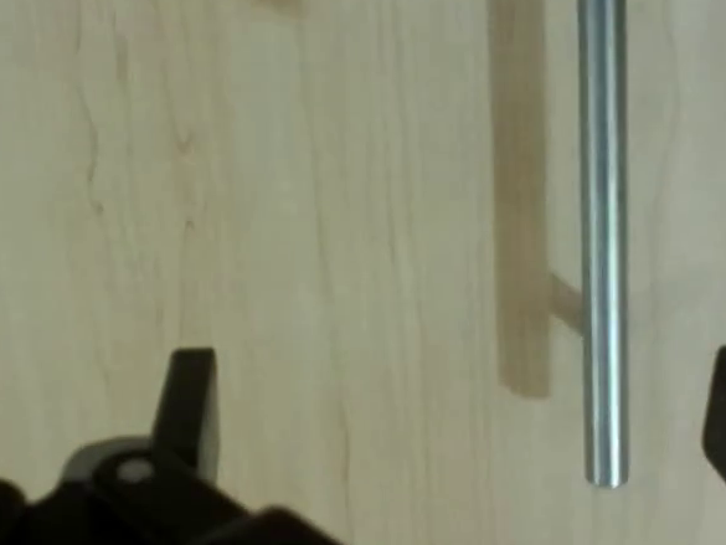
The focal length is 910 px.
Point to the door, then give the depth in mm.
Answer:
(191, 155), 290 mm

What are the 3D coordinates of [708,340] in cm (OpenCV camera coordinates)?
(10.1, 2.0, 27.7)

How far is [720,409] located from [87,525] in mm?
109

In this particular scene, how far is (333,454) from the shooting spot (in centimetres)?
30.3

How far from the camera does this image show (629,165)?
0.271m

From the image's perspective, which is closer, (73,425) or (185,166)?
(185,166)

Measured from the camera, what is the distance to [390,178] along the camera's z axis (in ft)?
0.925

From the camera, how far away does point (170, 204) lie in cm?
29.4

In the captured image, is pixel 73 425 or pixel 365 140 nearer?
pixel 365 140

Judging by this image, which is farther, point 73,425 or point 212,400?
point 73,425

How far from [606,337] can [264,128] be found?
0.393 ft

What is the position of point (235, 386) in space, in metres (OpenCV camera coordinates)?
(-0.043, 0.038, 0.303)

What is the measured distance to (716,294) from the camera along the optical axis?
0.274 metres

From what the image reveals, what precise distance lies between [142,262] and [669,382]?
171mm

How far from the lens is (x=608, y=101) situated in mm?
240

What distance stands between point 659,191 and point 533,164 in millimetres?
37

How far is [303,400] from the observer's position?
0.300 metres

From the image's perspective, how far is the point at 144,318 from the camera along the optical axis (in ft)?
0.996

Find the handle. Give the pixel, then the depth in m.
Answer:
(605, 217), 0.245 m
